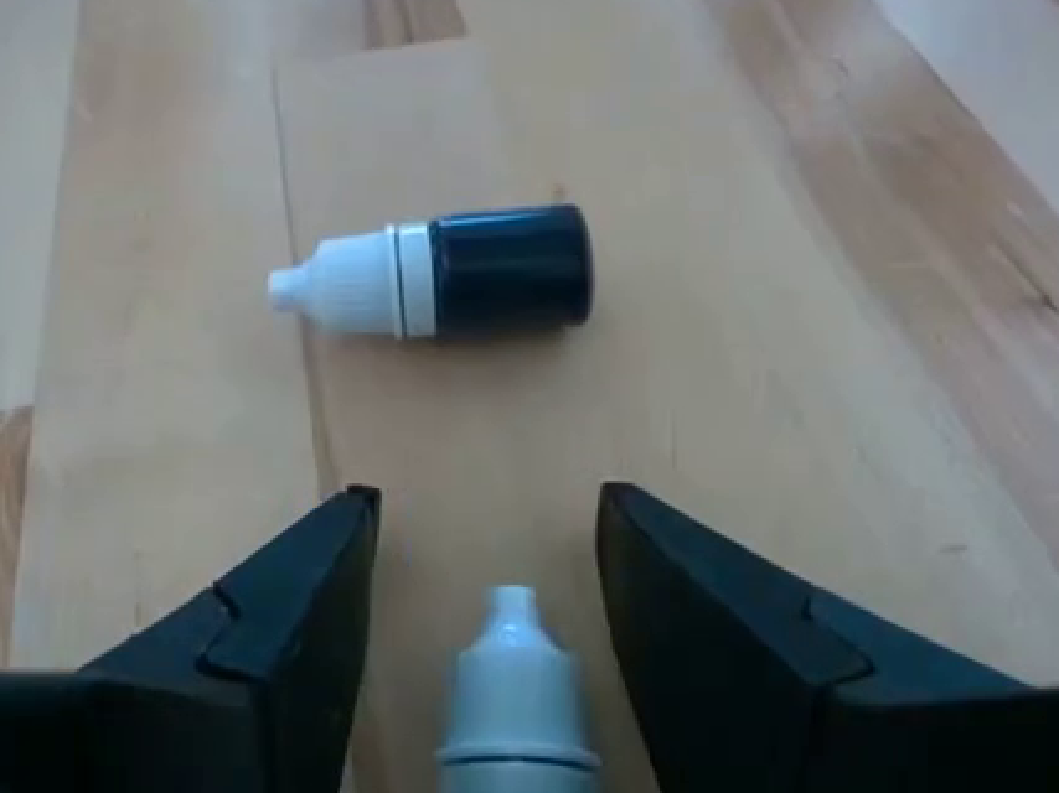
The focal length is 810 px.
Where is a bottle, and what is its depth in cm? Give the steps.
Location: (487, 271)
Edge pixels: (268, 296), (591, 262)
Size in pixels = sqrt((591 - 268)**2 + (296 - 262)**2) = 325 px
True size ~ 4.9 cm
Distance = focal length * true size / size in pixels = 810 * 4.9 / 325 = 12.2 cm
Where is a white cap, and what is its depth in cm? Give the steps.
Location: (519, 764)
Edge pixels: (452, 702), (579, 702)
Size in pixels = 579 - 452 = 127 px
True size ~ 1.4 cm
Distance = focal length * true size / size in pixels = 810 * 1.4 / 127 = 8.9 cm
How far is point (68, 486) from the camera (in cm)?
11.6
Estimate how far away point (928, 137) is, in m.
0.144
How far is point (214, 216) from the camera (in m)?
0.143
